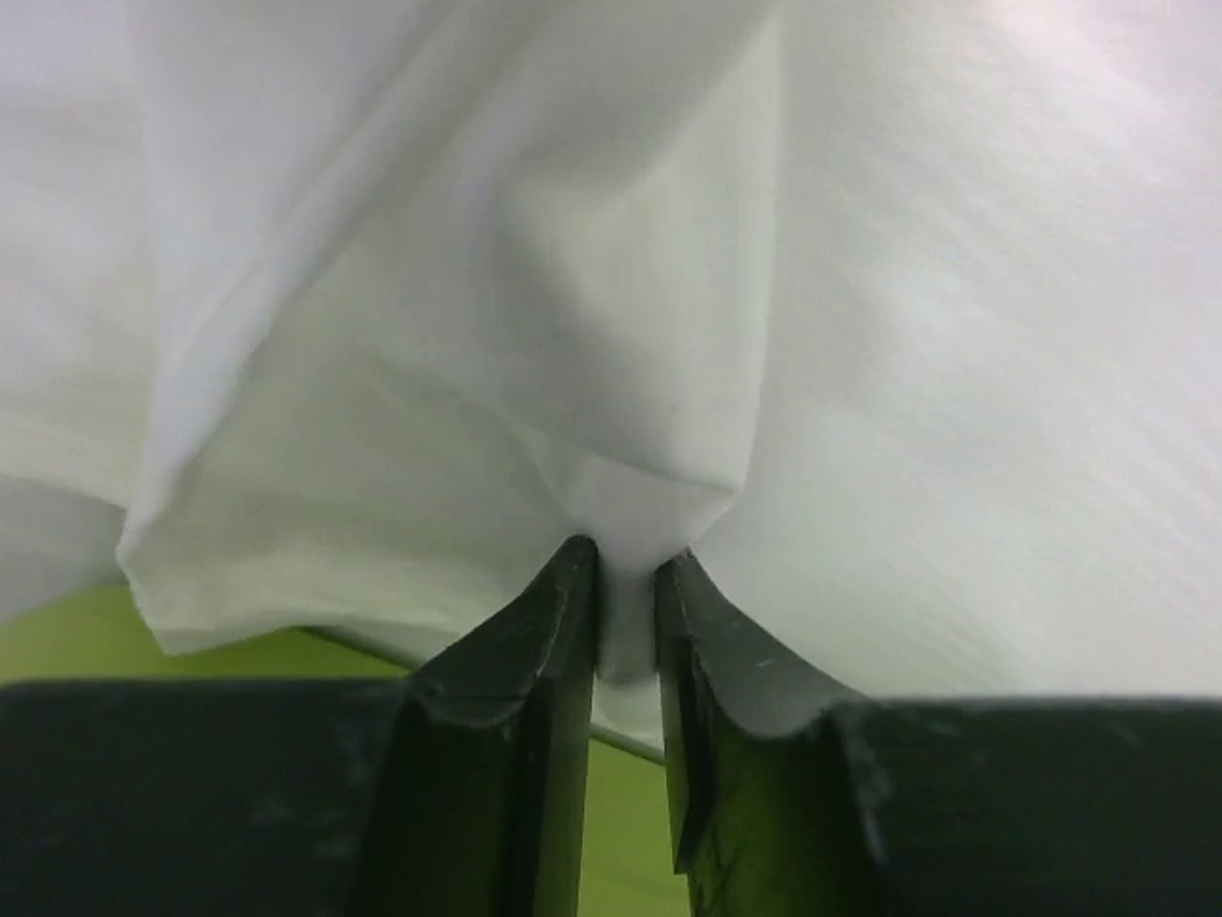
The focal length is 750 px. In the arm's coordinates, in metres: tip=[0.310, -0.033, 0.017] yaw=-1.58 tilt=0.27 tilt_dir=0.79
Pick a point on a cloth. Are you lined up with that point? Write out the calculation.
Cloth: at (396, 295)
Where the gripper would land: (625, 555)
Error right in the picture ≈ -0.038 m
Error up in the picture ≈ 0.053 m
Picture right, in the arm's axes = (cos(yaw), sin(yaw)) = (cos(-1.58), sin(-1.58)) = (-0.009, -1.000)
Picture up, in the arm's axes = (-sin(yaw), cos(yaw)) = (1.000, -0.009)
Move = error right × picture right + error up × picture up = -0.038 × (-0.009, -1.000) + 0.053 × (1.000, -0.009) = (0.053, 0.038) m
Goal = tip + move = (0.310, -0.033) + (0.053, 0.038) = (0.363, 0.005) m
Distance to move = √(0.053² + 0.038²) = 0.065 m
Lined up (within 0.02 m)? 0.065 ≥ 0.02, so no
